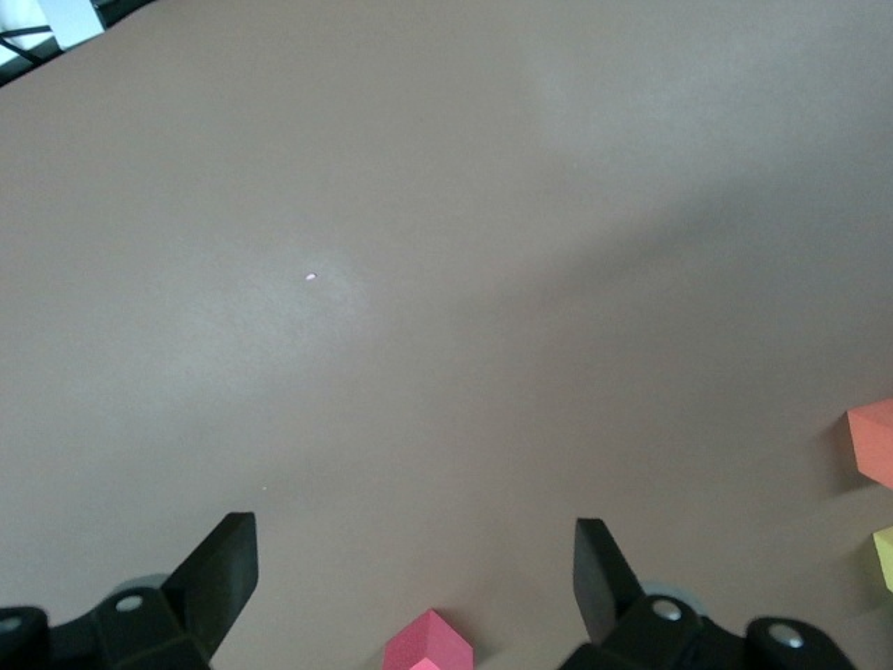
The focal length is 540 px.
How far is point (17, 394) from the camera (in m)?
0.480
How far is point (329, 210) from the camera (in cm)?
44.6
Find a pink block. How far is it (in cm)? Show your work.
Position in the image: (426, 645)
Edges: (391, 639), (463, 639)
Apparent size = 463 − 391 = 72 px
Physical size ≈ 6.8 cm
Depth = focal length × physical size ÷ apparent size = 540 × 6.8 ÷ 72 = 51.0 cm
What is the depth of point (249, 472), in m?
0.488
